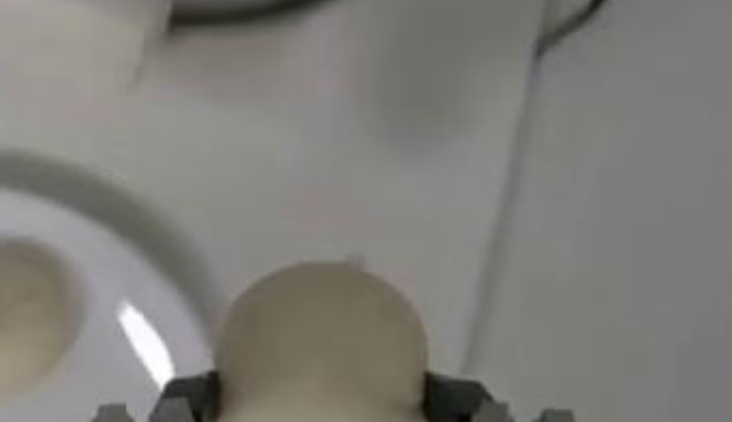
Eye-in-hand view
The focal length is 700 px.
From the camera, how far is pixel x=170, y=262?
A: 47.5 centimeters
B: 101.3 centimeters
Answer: A
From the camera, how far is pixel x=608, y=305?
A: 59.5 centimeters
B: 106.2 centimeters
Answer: A
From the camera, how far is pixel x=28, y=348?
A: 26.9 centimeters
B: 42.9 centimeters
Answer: B
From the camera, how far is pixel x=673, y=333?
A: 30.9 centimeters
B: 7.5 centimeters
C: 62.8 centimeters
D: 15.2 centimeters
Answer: C
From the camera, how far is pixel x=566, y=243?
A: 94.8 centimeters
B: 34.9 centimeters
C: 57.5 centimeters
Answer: C
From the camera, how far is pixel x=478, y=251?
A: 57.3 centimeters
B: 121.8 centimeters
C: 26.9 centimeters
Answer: A
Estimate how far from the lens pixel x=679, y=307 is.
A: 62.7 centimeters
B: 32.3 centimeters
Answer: A
